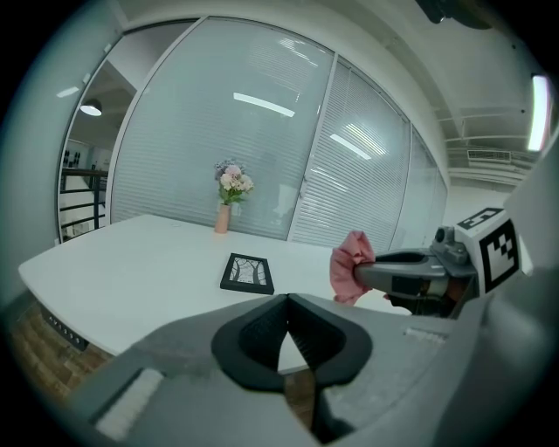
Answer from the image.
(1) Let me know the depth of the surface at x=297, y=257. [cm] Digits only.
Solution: 52.1
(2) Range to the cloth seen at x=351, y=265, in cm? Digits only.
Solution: 14.8
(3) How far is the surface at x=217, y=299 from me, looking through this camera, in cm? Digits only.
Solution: 20.5
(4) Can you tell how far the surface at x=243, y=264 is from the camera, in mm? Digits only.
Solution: 339
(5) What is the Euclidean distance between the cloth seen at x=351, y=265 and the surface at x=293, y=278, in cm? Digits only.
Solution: 23.2
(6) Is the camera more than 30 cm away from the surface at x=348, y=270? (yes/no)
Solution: No
